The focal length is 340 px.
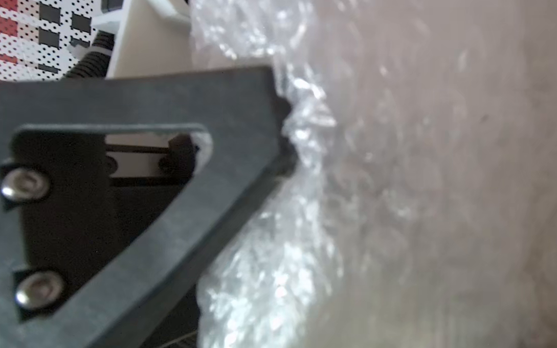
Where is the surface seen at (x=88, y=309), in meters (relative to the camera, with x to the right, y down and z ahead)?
(-0.039, 0.027, 0.084)

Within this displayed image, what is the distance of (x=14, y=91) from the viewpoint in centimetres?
8.8

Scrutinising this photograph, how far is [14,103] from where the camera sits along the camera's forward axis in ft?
0.289

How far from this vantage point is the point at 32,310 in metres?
0.089

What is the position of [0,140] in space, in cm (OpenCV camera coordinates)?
(-5.8, -0.7, 8.9)

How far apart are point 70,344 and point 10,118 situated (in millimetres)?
47

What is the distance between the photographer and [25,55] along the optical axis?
552 millimetres

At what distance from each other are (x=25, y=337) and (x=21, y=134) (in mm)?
41

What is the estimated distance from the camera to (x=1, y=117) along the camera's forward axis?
0.291 feet

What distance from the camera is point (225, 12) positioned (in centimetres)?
6.9

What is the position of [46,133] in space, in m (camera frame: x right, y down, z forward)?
(-0.050, -0.008, 0.090)

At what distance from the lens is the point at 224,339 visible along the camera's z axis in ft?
0.234

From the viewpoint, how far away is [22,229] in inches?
3.49

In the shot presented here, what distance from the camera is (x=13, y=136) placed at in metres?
0.088
